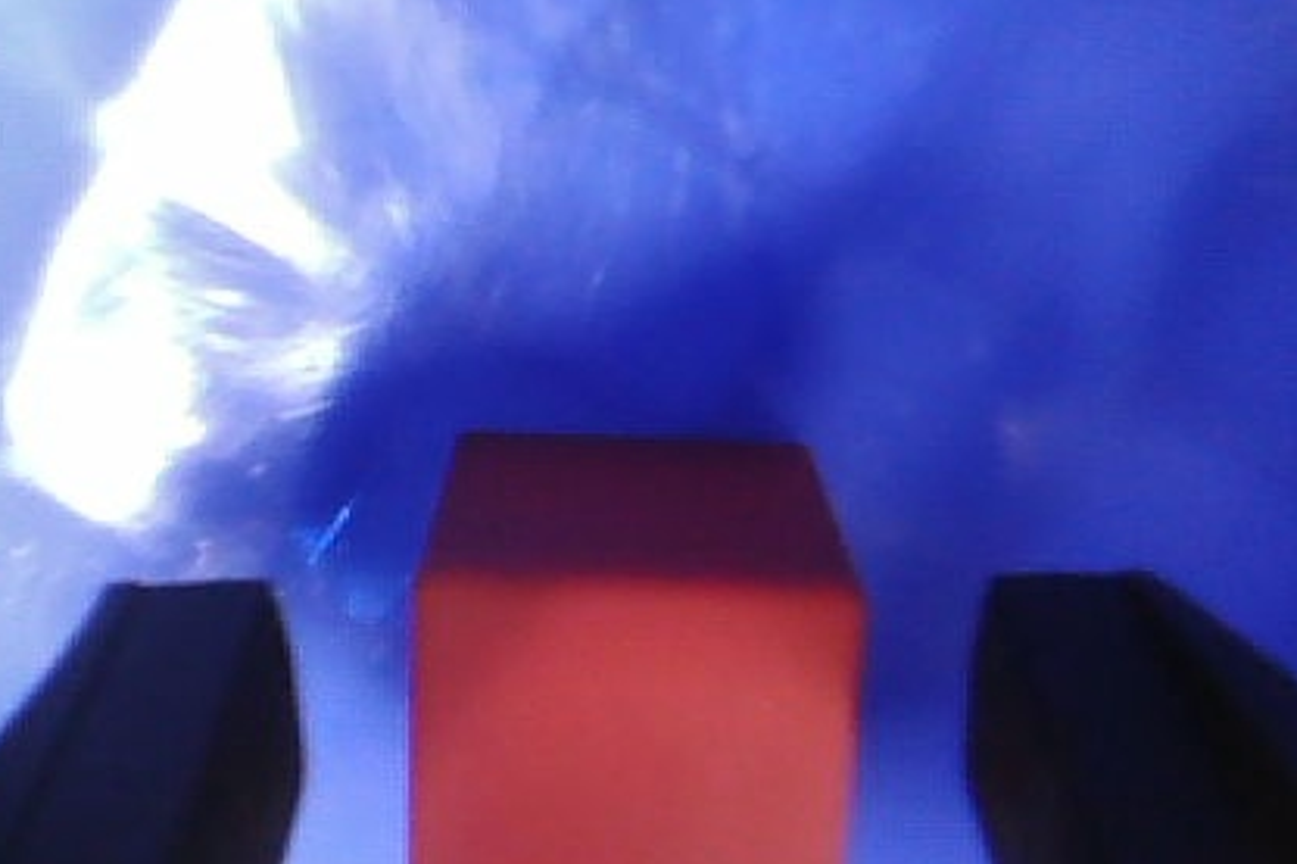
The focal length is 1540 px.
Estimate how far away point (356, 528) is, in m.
0.17
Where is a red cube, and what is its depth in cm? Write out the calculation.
Pixel: (643, 619)
Endpoints: (412, 701), (854, 714)
Span in the image = sqrt((854 - 412)**2 + (714 - 701)**2) = 442 px
True span ~ 3.5 cm
Depth = focal length * true span / span in the image = 1540 * 3.5 / 442 = 12.2 cm
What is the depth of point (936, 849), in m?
0.17
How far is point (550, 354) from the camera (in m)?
0.16
